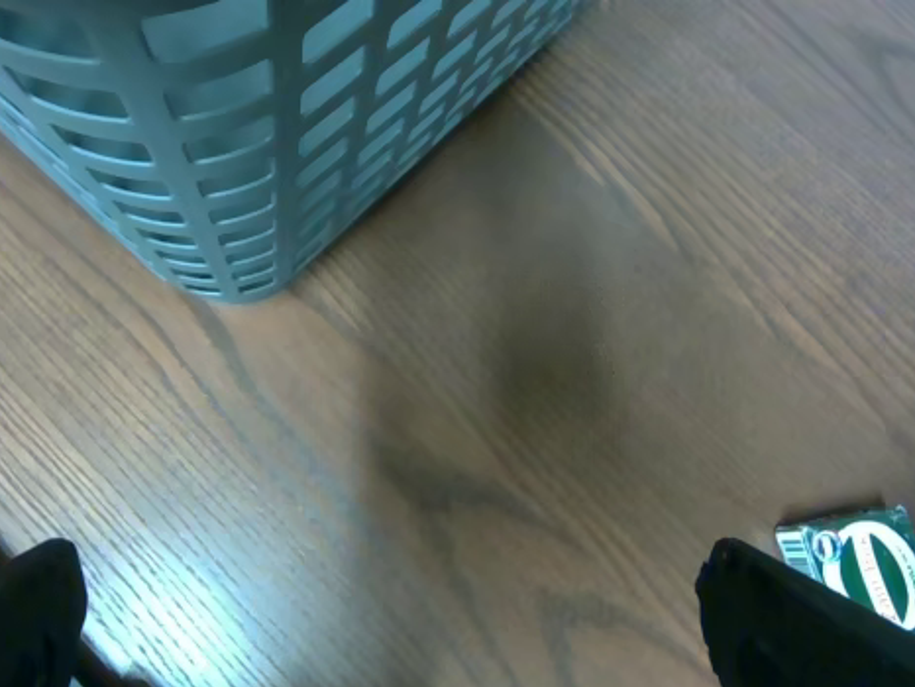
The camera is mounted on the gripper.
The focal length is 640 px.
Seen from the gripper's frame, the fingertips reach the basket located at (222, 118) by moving 4 cm to the left, 6 cm up and 10 cm forward.
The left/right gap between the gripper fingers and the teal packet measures 24 cm to the right.
